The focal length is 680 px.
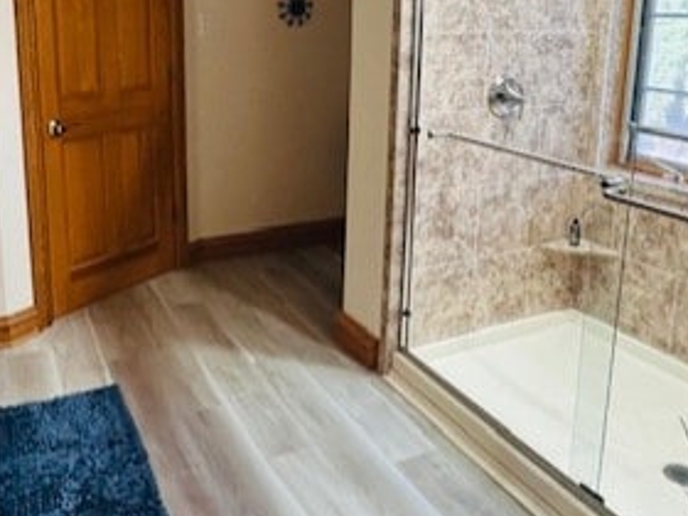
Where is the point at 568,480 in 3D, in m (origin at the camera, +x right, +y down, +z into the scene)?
(0.65, 0.62, 2.18)

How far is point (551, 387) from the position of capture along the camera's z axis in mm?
2835

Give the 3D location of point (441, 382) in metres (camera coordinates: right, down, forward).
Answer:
(0.34, 0.42, 2.62)

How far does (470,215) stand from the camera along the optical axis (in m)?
2.83

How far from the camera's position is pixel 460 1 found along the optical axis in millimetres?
2483

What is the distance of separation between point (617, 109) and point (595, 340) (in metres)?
1.01

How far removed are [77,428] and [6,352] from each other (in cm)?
67

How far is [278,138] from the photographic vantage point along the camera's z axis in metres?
3.89

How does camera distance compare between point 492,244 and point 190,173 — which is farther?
point 190,173

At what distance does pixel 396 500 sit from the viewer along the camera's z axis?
2.21 meters

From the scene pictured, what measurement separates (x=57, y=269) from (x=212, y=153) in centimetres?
106

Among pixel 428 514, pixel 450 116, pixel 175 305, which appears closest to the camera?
pixel 428 514

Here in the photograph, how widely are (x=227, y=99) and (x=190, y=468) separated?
2.04 metres

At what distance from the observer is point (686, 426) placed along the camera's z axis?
2641 mm

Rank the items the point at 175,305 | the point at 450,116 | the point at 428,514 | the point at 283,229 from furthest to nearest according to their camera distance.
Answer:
the point at 283,229
the point at 175,305
the point at 450,116
the point at 428,514

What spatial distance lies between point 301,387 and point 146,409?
58 cm

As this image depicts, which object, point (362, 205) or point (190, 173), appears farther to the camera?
point (190, 173)

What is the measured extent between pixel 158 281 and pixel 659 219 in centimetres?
238

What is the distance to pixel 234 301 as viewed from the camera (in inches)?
134

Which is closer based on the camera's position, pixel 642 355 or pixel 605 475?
pixel 605 475

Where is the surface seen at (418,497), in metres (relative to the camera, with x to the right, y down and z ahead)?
(0.22, 0.69, 2.22)

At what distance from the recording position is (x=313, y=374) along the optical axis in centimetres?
282

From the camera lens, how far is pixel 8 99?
2607 millimetres
